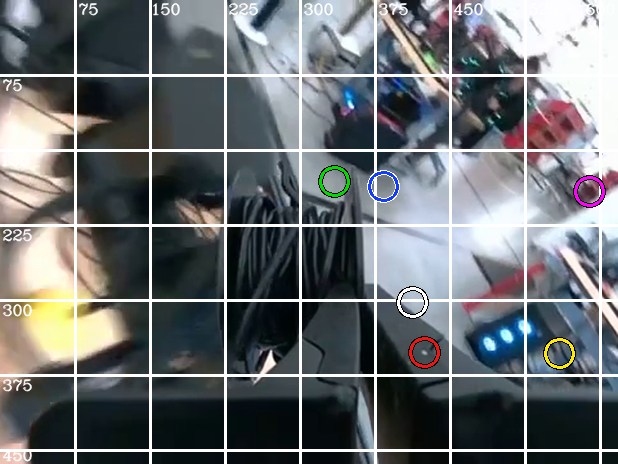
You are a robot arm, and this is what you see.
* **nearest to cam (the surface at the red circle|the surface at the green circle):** the surface at the red circle
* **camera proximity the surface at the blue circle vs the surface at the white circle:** the surface at the white circle
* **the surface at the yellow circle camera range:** 3.0 meters
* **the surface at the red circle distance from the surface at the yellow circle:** 3.6 meters
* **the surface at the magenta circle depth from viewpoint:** 5.1 meters
